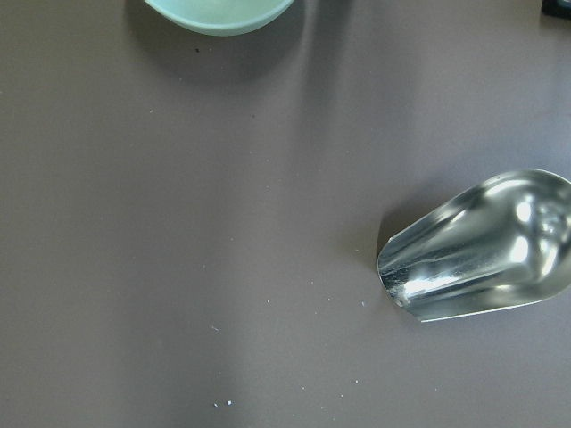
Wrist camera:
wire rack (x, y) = not found
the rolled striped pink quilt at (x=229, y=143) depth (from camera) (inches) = rolled striped pink quilt not visible
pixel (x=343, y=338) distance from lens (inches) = 13.1
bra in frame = NO
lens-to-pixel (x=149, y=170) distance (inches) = 12.6
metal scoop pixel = (x=483, y=249)
